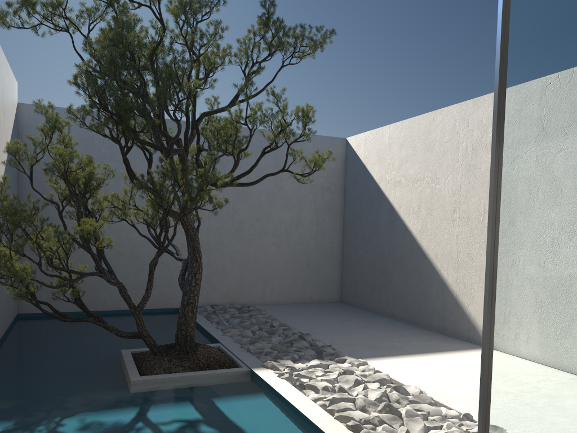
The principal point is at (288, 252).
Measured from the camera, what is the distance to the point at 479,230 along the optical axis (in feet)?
18.2

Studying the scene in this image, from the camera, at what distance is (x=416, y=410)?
3.43 m

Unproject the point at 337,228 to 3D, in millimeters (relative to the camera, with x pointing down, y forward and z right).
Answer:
(-413, 8355, 827)

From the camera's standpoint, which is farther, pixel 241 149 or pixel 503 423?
pixel 241 149

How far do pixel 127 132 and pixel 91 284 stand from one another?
395 cm

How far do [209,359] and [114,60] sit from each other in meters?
2.60

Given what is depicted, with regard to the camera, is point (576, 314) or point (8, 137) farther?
point (8, 137)

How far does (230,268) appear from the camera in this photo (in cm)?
768

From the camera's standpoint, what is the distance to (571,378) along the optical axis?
7.35ft

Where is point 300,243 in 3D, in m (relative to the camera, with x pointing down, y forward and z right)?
(-0.15, 8.11, 0.20)

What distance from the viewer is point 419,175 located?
6.52 metres

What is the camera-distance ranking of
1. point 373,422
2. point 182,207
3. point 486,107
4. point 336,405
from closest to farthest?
point 373,422 → point 336,405 → point 182,207 → point 486,107

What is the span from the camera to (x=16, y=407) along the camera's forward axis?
3439mm

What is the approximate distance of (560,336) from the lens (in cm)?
220

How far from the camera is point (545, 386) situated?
2179 mm

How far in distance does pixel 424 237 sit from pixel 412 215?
0.39 metres

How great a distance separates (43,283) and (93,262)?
3.69m

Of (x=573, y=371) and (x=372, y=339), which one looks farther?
(x=372, y=339)

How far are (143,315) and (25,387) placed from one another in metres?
3.14

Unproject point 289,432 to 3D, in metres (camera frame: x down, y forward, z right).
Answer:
(1.13, 3.14, 0.01)

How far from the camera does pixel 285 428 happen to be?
126 inches

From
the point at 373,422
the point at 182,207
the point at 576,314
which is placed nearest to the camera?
the point at 576,314

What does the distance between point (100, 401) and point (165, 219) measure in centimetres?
143
